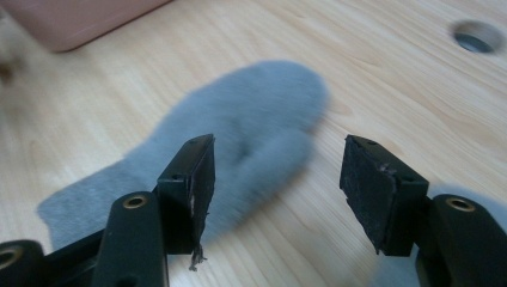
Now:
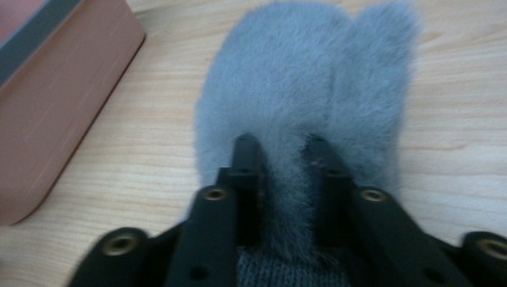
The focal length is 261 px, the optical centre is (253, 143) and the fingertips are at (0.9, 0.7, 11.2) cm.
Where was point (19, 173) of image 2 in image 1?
[67, 22]
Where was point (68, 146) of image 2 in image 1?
[110, 24]
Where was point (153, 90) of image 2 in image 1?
[194, 24]
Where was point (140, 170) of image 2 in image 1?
[138, 78]
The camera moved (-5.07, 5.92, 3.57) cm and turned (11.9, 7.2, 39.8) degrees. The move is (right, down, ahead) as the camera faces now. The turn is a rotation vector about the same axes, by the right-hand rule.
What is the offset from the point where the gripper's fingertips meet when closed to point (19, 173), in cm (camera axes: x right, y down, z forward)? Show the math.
Same point in image 1: (67, 22)
Lens distortion: small
Corrected for the turn = (67, 22) rotated by (-11.9, -7.2, -39.8) degrees = (-2, 237)
Disparity in y = 237 - 173 = 64 px
Pixels from centre = 237 - 143 = 94 px
Depth = (focal length × move down - pixels from centre × move ahead) / disparity = (261 × 5.92 - 94 × 3.57) / 64 = (1545.12 - 335.58) / 64 = 1209.54 / 64 = 18.9 cm
Right of the camera ≈ -17.1 cm
Down from the camera ≈ 2.3 cm
Offset = (right, down, depth) - fingertips = (-17.1, 2.3, 18.9) - (0.9, 0.7, 11.2) = (-18.0, 1.6, 7.7) cm
Is that point where the fingertips would close? no
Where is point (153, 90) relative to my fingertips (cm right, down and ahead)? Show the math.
Same point in image 1: (194, 24)
Lens distortion: small
Corrected for the turn = (194, 24) rotated by (-11.9, -7.2, -39.8) degrees = (119, 151)
Disparity in y = 151 - 90 = 61 px
Pixels from centre = 151 - 143 = 8 px
Depth = (focal length × move down - pixels from centre × move ahead) / disparity = (261 × 5.92 - 8 × 3.57) / 61 = (1545.12 - 28.56) / 61 = 1516.56 / 61 = 24.9 cm
Right of the camera = (x - centre x) × depth / focal length = (153 - 253) × 24.9 / 261 = -9.5 cm
Down from the camera = (y - centre y) × depth / focal length = (90 - 143) × 24.9 / 261 = -5.1 cm
Offset = (right, down, depth) - fingertips = (-9.5, -5.1, 24.9) - (0.9, 0.7, 11.2) = (-10.4, -5.8, 13.7) cm
Is that point where the fingertips would close? no
